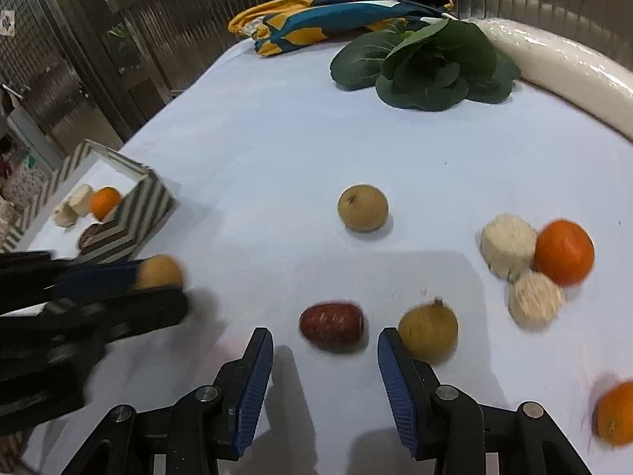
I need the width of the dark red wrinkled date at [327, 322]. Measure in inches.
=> 0.7 inches
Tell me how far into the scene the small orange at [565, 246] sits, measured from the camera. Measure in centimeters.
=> 9.9 centimeters
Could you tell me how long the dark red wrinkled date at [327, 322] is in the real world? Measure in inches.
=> 1.0 inches
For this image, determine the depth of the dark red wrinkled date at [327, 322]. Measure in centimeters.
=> 11.9 centimeters
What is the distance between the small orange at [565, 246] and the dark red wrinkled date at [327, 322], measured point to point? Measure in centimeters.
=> 11.3 centimeters
